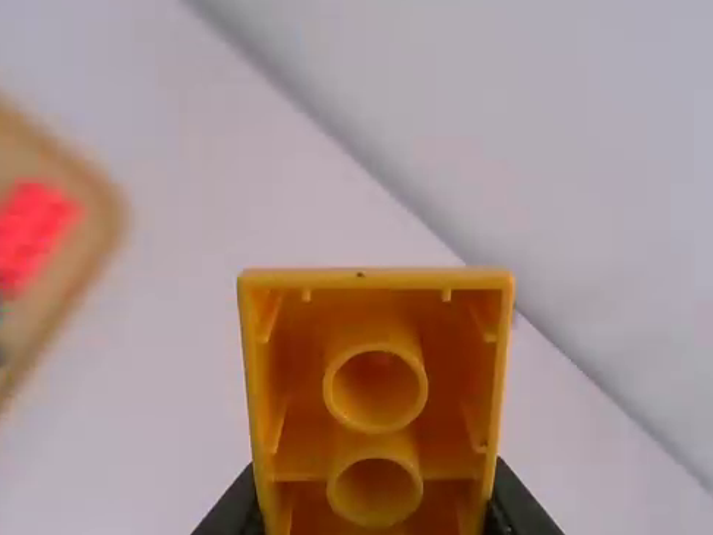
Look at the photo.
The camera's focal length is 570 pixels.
does the spot at pixel 473,441 exceed 0.05 m in distance from the camera
(yes/no) yes
What's the distance between the spot at pixel 133,359 and the spot at pixel 88,329, in m? approx. 0.030 m
Report the depth value at the spot at pixel 133,359. Use m. approx. 0.333 m
Let me check the distance from the spot at pixel 568,183 to the spot at pixel 473,441. Use m. approx. 0.501 m
Give me the range from the camera to the spot at pixel 568,183. Use m. approx. 0.532 m
The spot at pixel 229,268 closer than 0.75 m to the lens? (yes/no) yes
